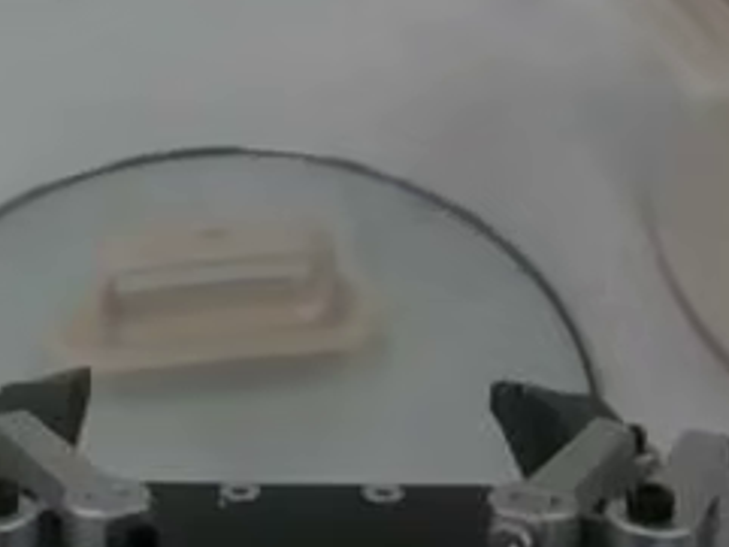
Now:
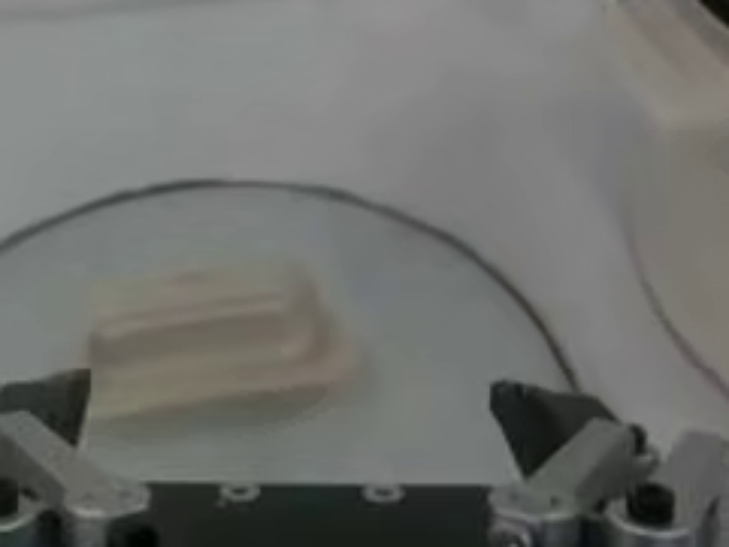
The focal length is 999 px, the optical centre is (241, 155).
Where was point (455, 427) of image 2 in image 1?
[468, 399]
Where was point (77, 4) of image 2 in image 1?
out of view
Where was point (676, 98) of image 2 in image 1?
[710, 70]
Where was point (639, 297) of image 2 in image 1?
[657, 281]
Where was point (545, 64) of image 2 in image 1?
[567, 51]
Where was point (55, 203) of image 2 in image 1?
[70, 165]
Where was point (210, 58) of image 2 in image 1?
[229, 30]
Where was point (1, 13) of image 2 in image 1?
out of view
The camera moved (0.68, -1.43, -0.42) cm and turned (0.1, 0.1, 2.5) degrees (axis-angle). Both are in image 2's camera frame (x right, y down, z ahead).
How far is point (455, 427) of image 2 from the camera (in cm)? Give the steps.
Match in image 1: (468, 399)
Lens distortion: small
With the camera's turn undone = (468, 399) rotated by (-0.1, -0.1, -2.5) degrees = (477, 391)
Shift in y = 391 - 427 = -36 px
Pixels from centre = 391 - 155 = 236 px
Depth = (focal length * move down - pixels from centre * move ahead) / shift = (999 * (-1.43) - 236 * (-0.42)) / (-36) = (-1428.57 - (-99.12)) / (-36) = -1329.45 / (-36) = 36.9 cm
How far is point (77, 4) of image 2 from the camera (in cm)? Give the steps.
Match in image 1: out of view, so can't triangulate
Depth by eye ≈ 64.7 cm
